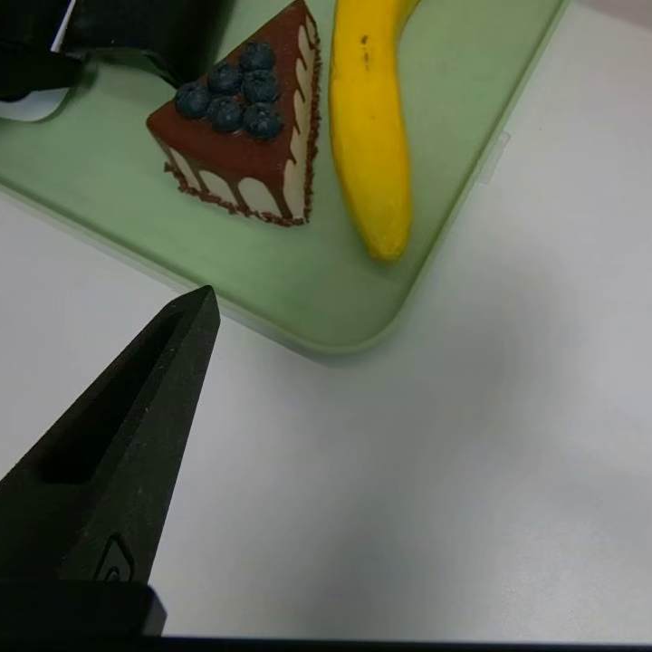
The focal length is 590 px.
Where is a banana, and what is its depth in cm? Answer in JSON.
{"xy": [368, 125], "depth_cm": 25.1}
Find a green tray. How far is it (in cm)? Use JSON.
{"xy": [78, 161], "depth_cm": 29.8}
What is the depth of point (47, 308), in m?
0.283
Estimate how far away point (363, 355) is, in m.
0.267
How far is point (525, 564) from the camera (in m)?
0.242
